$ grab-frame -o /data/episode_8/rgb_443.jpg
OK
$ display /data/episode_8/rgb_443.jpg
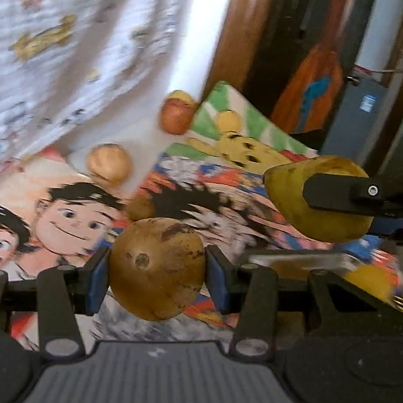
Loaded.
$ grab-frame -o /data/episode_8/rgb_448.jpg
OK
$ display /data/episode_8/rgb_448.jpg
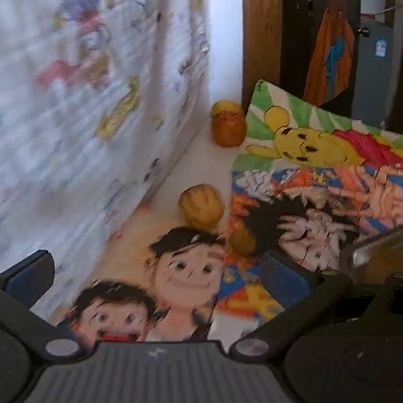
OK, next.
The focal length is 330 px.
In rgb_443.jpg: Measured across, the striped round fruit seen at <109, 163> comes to 5.3 cm.
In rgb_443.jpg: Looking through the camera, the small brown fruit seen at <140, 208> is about 35.2 cm away.
